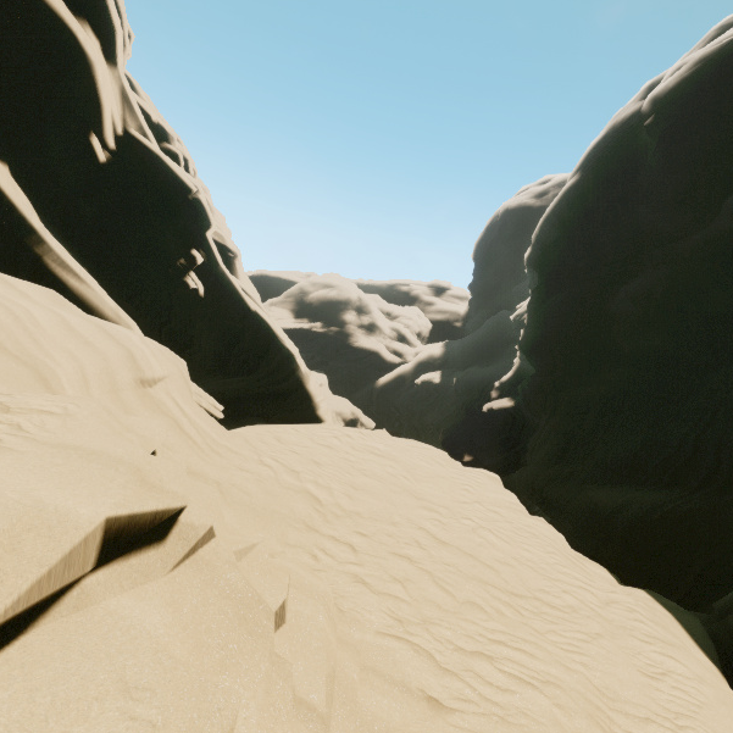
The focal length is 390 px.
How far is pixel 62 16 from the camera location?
8.31 meters

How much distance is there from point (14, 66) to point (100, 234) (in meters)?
4.20

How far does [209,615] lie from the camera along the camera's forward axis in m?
2.30

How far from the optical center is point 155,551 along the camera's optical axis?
7.68ft

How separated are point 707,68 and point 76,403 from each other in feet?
105

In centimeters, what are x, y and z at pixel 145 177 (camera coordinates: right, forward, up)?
(-698, 1224, 599)

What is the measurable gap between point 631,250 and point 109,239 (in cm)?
3037

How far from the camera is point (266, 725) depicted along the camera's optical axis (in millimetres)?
2030

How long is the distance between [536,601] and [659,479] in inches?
670

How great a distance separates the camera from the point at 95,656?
170cm

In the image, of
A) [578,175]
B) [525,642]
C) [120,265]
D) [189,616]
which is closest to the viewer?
[189,616]

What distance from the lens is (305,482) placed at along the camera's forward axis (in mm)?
7791

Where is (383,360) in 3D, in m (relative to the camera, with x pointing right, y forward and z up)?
(3.36, 76.56, 1.26)

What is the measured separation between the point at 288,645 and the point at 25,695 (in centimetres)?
208

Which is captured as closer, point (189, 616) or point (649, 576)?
point (189, 616)

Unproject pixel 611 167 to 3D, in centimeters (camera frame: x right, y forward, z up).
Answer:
(1730, 2731, 1404)

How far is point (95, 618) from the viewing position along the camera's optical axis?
6.17ft

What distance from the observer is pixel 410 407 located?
207 ft

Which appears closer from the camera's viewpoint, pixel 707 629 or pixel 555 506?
pixel 707 629

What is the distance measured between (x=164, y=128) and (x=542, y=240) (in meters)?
30.0

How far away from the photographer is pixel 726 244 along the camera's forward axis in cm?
1883

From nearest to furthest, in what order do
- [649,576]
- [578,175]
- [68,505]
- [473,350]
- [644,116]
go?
[68,505], [649,576], [644,116], [578,175], [473,350]

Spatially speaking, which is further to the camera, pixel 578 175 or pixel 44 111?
pixel 578 175
